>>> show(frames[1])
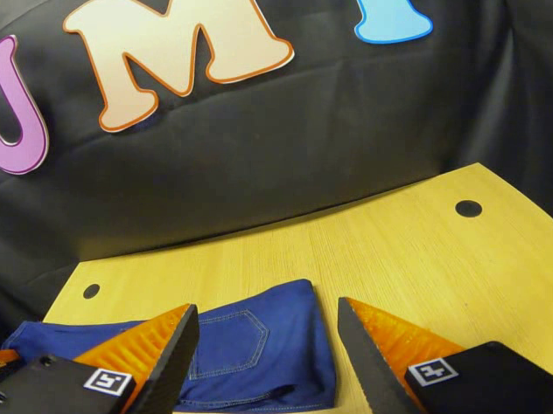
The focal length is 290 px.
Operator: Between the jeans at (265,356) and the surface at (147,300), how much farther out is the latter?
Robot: roughly 199mm
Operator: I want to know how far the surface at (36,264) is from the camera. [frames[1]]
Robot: roughly 552mm
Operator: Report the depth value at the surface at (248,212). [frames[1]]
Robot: roughly 565mm
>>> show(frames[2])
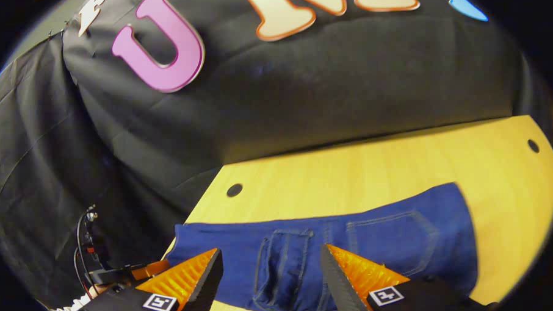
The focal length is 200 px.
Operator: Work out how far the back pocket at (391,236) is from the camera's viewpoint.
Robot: roughly 221mm
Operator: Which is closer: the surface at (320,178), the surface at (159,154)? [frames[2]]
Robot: the surface at (320,178)
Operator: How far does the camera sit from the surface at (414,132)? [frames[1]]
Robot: roughly 503mm
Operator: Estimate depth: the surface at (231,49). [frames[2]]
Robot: roughly 345mm
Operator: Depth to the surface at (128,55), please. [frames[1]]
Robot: roughly 358mm
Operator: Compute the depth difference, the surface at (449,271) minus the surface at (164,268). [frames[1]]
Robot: roughly -215mm
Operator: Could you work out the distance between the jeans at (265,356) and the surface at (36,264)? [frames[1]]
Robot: roughly 699mm
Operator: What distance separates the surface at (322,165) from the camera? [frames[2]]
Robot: roughly 476mm
